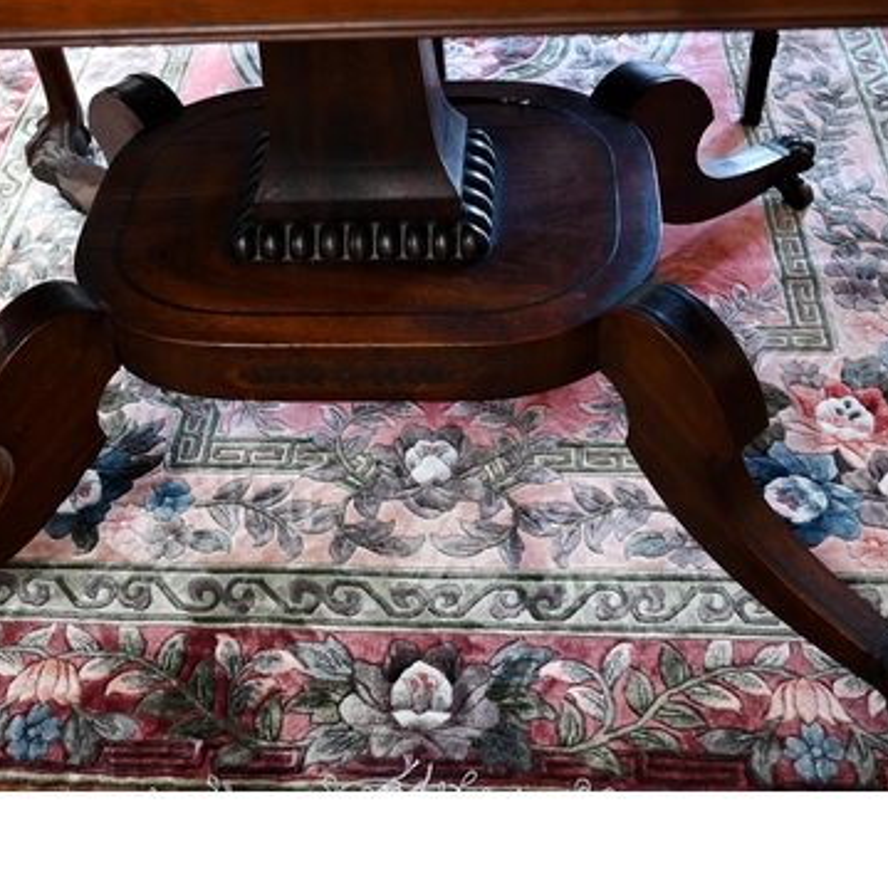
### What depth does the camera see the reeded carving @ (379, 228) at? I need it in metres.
That's 1.564 m.

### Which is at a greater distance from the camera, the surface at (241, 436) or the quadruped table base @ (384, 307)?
The surface at (241, 436) lies farther out.

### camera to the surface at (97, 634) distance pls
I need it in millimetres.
Around 1624 mm.

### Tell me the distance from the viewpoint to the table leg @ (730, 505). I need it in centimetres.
It's about 152.3 cm away.

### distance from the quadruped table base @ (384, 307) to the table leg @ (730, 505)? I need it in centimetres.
29.7 cm

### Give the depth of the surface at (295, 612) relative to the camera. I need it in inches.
I'd say 63.9 in.

